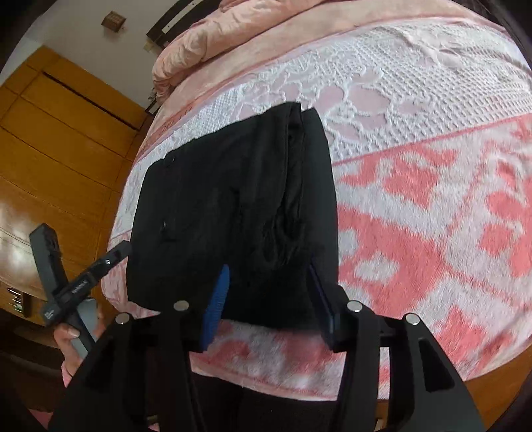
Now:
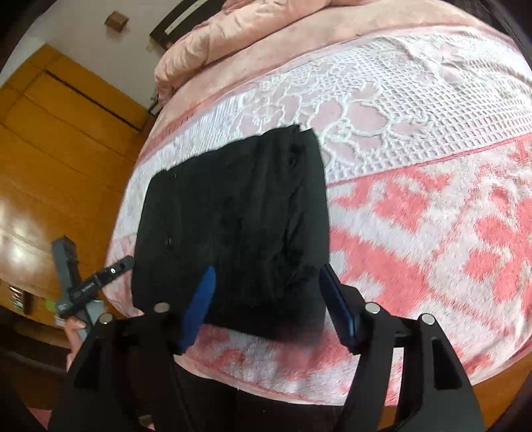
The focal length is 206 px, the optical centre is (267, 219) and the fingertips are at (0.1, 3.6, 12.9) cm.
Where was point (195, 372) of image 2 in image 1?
[196, 370]
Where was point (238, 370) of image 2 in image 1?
[242, 365]
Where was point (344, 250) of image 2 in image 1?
[354, 228]
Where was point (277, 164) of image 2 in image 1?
[276, 142]
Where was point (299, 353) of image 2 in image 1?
[309, 342]
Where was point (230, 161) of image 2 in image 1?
[228, 143]
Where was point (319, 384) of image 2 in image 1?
[334, 377]
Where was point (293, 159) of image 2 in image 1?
[292, 136]
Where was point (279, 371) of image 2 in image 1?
[288, 364]
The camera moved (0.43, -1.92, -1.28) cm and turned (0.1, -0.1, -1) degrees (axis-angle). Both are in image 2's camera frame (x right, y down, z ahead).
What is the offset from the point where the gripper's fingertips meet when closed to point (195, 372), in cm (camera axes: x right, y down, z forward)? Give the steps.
Same point in image 1: (196, 370)
Lens distortion: too large to triangulate
Depth by eye ≈ 20.7 cm
Right of the camera ≈ -9.6 cm
Down from the camera ≈ 20.6 cm
From the fingertips = (right, down, depth) - fingertips = (-9.6, 20.6, 20.7) - (0.1, 3.6, 12.9) = (-9.7, 17.0, 7.8) cm
Between the fingers? no
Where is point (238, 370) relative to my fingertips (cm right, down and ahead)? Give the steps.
Same point in image 1: (242, 365)
Lens distortion: too large to triangulate
Depth by eye ≈ 17.4 cm
Right of the camera ≈ -3.1 cm
Down from the camera ≈ 16.0 cm
From the fingertips = (right, down, depth) - fingertips = (-3.1, 16.0, 17.4) - (0.1, 3.6, 12.9) = (-3.2, 12.4, 4.5) cm
Between the fingers? no
